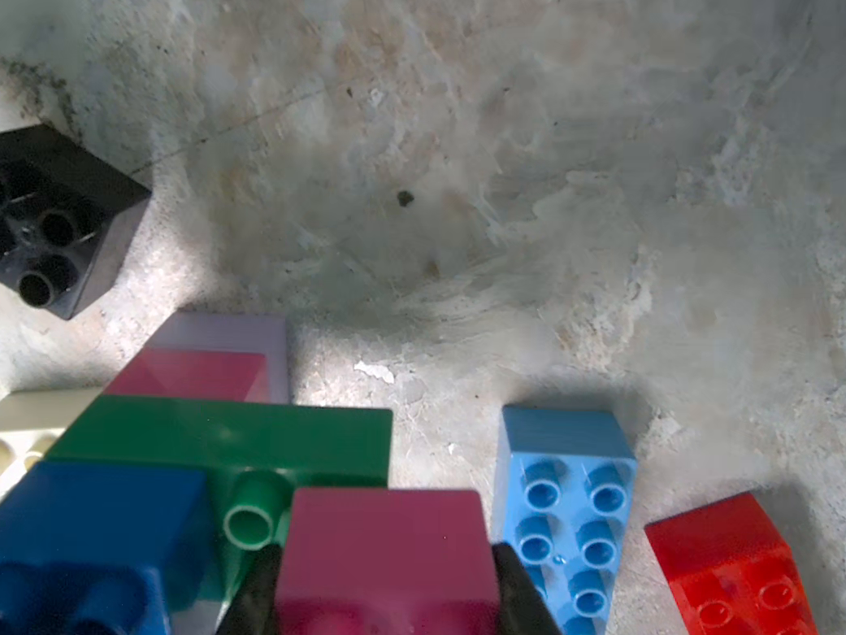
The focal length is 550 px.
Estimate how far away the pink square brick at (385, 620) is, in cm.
7.3
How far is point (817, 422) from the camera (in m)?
0.15
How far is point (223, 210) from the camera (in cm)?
14.1
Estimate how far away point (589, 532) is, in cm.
14.0
